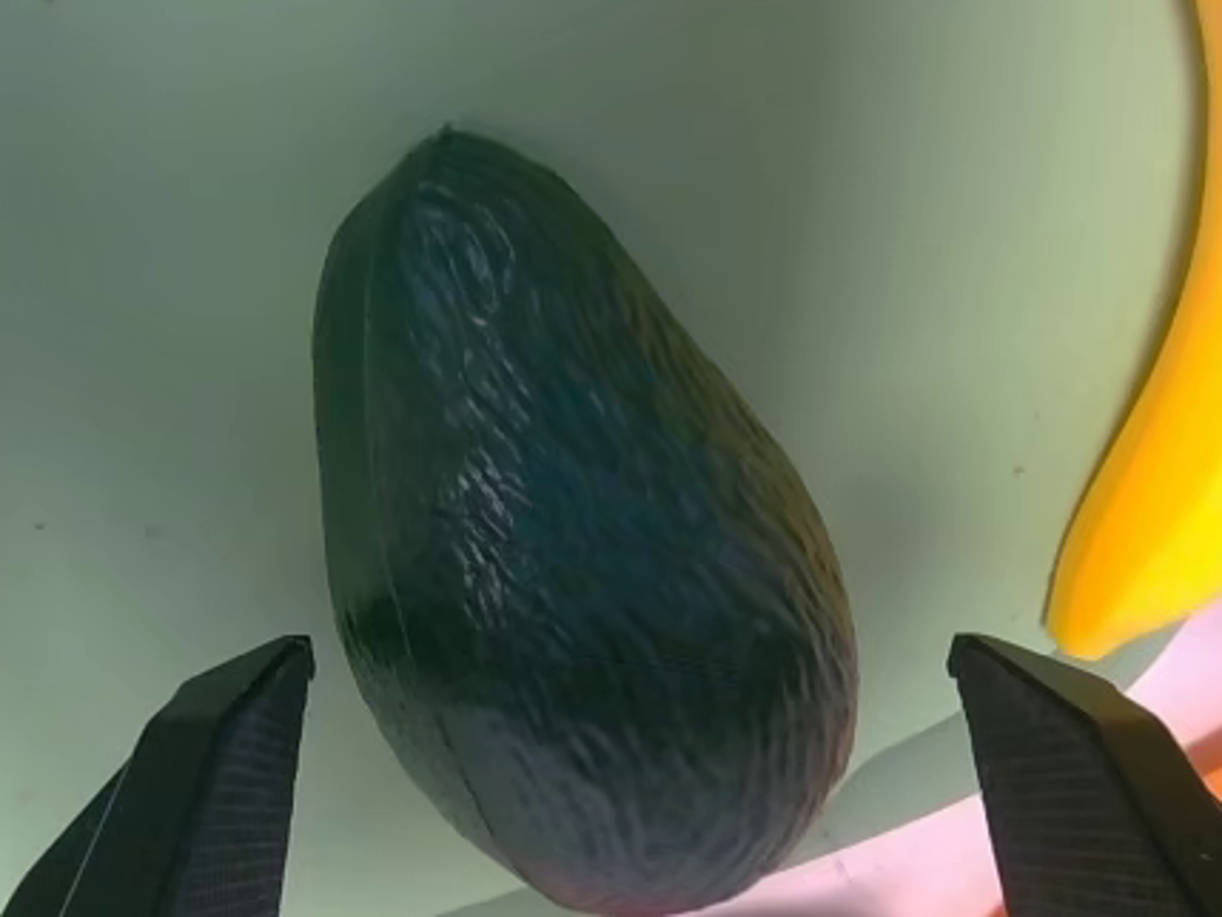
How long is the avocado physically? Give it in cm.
8.8

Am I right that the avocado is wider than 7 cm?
no

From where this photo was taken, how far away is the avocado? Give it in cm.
11.1

